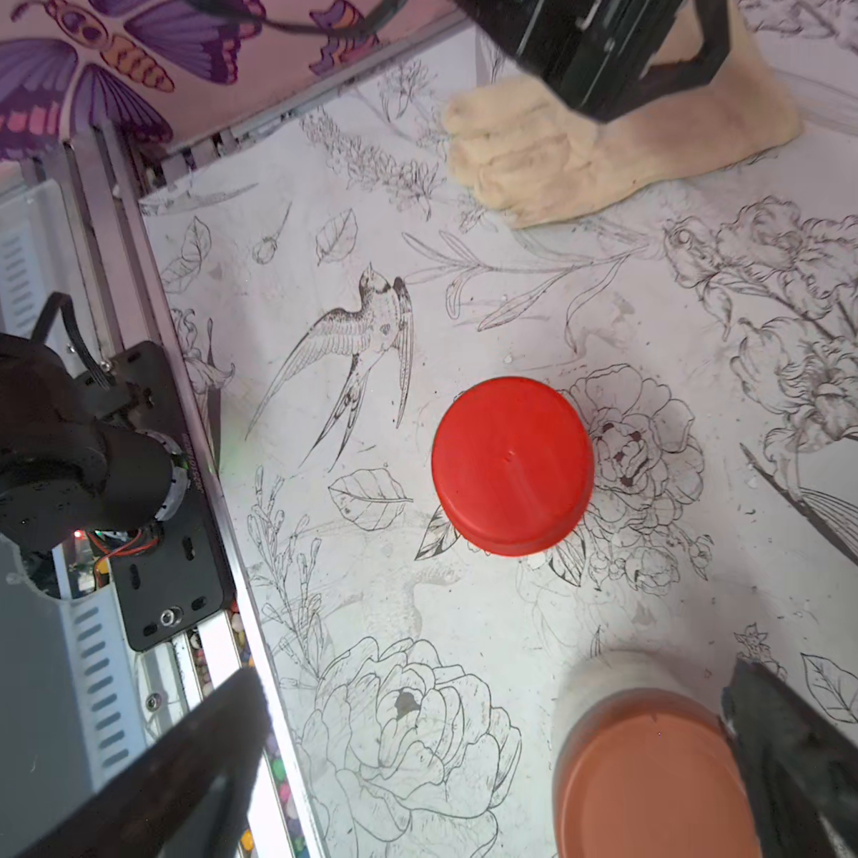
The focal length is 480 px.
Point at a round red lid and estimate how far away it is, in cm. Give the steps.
Position in the image: (510, 445)
Endpoints: (438, 493), (588, 439)
Size in pixels = √((588 - 438)² + (493 - 439)²) = 159 px
True size ≈ 6.4 cm
Distance = focal length × true size / size in pixels = 480 × 6.4 / 159 = 19.3 cm
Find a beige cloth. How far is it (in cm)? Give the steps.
Position in the image: (548, 165)
Endpoints: (454, 178), (770, 70)
Size in pixels = √((770 - 454)² + (178 - 70)²) = 334 px
True size ≈ 25.0 cm
Distance = focal length × true size / size in pixels = 480 × 25.0 / 334 = 35.9 cm
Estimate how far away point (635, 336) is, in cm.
33.6
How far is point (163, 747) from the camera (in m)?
0.07
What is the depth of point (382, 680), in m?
0.30
